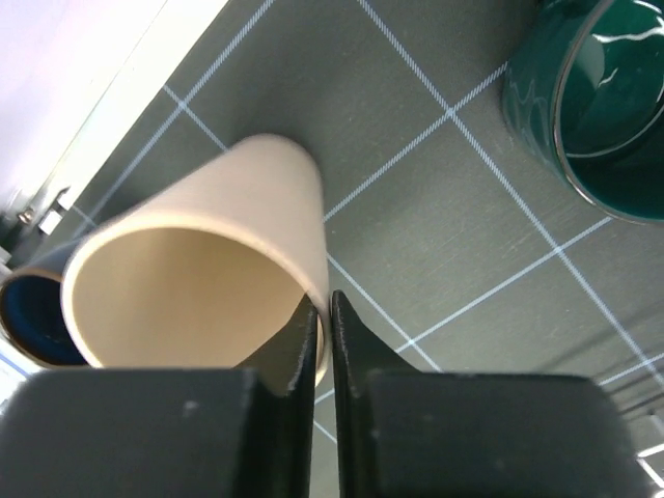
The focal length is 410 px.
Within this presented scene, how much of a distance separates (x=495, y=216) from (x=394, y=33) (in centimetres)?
11.3

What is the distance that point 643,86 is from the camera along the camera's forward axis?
194 millimetres

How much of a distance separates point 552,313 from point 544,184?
0.09 meters

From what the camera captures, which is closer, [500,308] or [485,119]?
[485,119]

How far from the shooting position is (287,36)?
8.24 inches

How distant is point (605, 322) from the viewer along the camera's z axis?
25.1 cm

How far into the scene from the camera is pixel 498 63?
0.20m

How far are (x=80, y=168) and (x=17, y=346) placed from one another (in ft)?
0.38

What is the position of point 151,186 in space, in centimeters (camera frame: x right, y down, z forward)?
(-11.4, -4.1, 25.5)

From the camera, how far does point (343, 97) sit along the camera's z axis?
21.8cm

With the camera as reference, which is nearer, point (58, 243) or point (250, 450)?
point (250, 450)

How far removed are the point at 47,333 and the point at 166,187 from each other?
10.7cm

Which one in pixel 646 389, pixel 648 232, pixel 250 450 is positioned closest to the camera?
pixel 250 450

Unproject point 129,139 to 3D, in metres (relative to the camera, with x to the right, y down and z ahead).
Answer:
(-0.123, -0.068, 0.245)

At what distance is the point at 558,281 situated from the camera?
0.24m

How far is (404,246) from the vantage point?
9.78 inches

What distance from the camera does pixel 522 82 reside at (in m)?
0.17

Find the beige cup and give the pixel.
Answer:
(240, 208)
